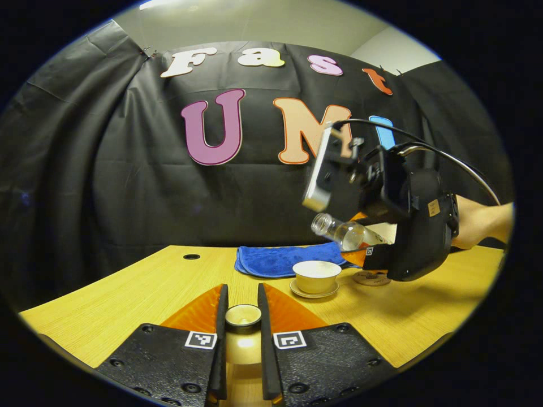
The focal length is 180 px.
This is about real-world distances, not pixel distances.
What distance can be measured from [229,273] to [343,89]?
0.982 metres

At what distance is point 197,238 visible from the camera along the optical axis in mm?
617

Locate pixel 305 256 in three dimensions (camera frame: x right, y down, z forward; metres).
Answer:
(0.090, 0.151, 0.437)

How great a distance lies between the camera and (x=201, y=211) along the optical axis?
61.4 cm

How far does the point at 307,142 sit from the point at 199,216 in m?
0.503

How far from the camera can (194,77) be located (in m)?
0.592

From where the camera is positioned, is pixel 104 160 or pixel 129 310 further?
pixel 104 160

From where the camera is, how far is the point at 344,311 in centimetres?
21.3

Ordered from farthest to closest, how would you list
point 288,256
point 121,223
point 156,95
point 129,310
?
point 156,95, point 121,223, point 288,256, point 129,310

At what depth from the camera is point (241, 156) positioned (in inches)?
24.30

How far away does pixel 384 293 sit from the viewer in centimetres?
24.8

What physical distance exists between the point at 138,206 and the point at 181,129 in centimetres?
37.9

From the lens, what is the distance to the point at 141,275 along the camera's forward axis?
0.285 meters

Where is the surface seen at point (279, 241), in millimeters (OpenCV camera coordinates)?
(31, 158, 659)

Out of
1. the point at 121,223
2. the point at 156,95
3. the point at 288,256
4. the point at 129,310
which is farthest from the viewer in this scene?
the point at 156,95

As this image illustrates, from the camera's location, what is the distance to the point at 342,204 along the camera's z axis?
66.8cm

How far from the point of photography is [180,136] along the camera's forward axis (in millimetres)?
592

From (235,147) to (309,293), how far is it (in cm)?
50.6

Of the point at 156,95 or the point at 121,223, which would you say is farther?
the point at 156,95

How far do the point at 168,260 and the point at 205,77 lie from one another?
871 millimetres

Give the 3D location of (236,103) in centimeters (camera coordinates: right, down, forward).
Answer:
(-10.0, -37.3, 50.2)

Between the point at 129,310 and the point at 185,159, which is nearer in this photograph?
the point at 129,310

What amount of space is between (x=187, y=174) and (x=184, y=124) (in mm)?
243
